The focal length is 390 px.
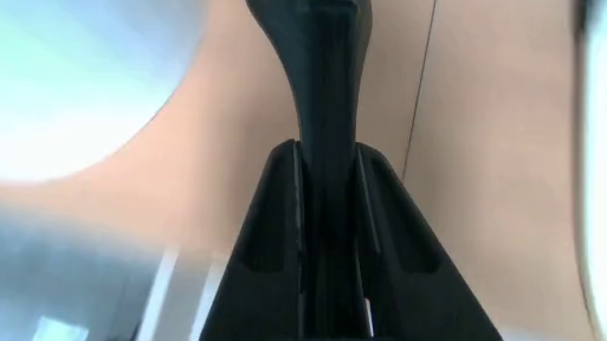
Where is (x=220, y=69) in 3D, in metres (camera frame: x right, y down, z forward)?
(-0.045, -0.055, 0.209)

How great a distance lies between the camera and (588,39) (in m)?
0.185

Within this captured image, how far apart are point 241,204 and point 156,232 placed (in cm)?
4.5

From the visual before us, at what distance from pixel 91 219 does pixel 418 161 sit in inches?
6.54

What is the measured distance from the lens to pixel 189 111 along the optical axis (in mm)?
205

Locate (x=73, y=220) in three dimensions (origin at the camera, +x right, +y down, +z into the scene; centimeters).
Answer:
(-11.8, 2.6, 19.7)

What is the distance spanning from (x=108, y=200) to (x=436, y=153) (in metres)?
0.166

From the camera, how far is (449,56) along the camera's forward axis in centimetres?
20.1

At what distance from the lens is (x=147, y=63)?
8.07 inches

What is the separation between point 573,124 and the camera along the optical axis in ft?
0.601

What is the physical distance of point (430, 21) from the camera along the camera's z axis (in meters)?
0.209

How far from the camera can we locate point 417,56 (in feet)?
0.668

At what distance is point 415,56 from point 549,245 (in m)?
0.110

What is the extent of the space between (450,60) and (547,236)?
9.6 centimetres

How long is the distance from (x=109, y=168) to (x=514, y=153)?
20.1 centimetres

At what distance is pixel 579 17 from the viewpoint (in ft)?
0.643

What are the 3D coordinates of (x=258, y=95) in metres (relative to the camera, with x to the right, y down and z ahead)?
(-0.024, -0.040, 0.204)

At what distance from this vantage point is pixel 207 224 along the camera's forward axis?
19.0 centimetres
